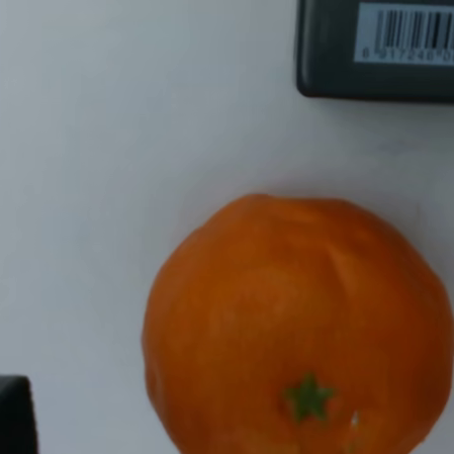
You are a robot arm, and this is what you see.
To reach the orange at x=296, y=335, how far do I go left or right, up or down, forward or back, in millimetres?
8 mm right, 8 mm up, 13 mm forward.
would 30 mm of forward travel leave the gripper short of the dark grey bottle at x=418, y=52
A. Yes B. No
A
Need the vertical delta between the gripper's pointing axis and the dark grey bottle at x=418, y=52 in end-effector coordinates.
A. 62 mm down B. 62 mm up
B
Side offset from my fingertips to the dark grey bottle at x=418, y=52?
A. 37 mm right B. 37 mm left
A
